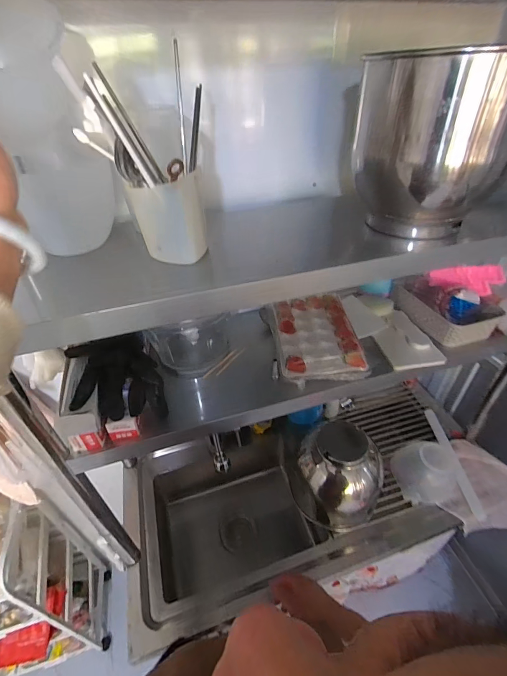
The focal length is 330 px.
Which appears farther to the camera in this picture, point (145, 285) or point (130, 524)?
point (130, 524)

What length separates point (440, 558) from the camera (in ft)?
4.366

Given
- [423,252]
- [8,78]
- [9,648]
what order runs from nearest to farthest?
1. [8,78]
2. [423,252]
3. [9,648]

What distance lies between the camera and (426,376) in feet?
3.861

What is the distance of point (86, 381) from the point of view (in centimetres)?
49.5

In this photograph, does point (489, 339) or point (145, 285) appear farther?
point (489, 339)

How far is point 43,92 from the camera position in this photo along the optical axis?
37.6 cm

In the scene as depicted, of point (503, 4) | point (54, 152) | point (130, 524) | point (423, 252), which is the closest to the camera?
point (54, 152)

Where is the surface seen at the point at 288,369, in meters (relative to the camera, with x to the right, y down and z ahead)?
(0.063, 0.057, 0.588)

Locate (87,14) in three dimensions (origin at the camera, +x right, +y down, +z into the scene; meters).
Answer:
(-0.242, -0.470, 0.477)

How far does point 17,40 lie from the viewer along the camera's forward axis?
0.341 meters

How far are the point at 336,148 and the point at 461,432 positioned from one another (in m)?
0.837

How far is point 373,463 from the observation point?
74.1 cm

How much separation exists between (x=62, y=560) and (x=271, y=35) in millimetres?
1461

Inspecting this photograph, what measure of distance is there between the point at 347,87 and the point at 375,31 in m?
0.095

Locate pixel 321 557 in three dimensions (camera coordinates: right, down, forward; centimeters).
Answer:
(17.9, 57.8, 86.3)

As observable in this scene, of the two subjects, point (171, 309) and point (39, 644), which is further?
point (39, 644)

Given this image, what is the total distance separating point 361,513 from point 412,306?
19.85 inches

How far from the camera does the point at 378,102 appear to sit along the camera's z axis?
0.428 metres

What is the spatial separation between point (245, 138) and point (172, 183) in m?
0.315

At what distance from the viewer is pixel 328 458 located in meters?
0.707

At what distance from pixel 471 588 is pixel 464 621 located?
0.114 m

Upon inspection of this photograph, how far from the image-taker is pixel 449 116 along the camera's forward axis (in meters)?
0.403
